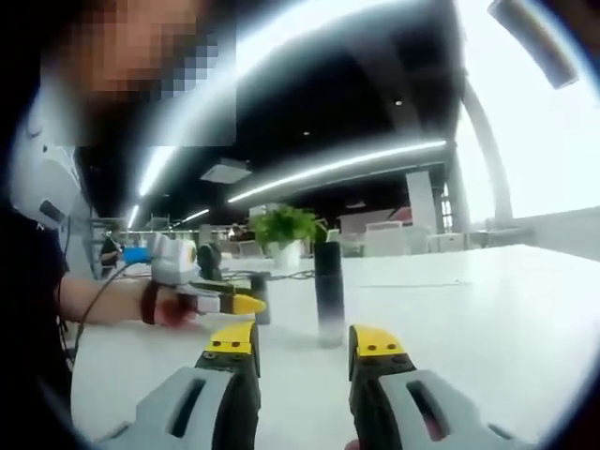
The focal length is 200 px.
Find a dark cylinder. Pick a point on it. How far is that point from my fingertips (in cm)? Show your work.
Where the fingertips would meet: pixel (326, 312), depth ≈ 12.8 cm
Dark cylinder: pixel (328, 253), depth ≈ 20.7 cm
Forward = object depth − fingertip depth = 20.7 − 12.8 = 7.9 cm
Right of the fingertips ≈ 0.8 cm
Down from the fingertips ≈ -3.2 cm
Total distance = √(forward² + right² + down²) = √(7.9² + 0.8² + (-3.2)²) = 8.6 cm
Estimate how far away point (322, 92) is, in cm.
220.0
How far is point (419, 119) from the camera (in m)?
2.603
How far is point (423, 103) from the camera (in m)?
2.203
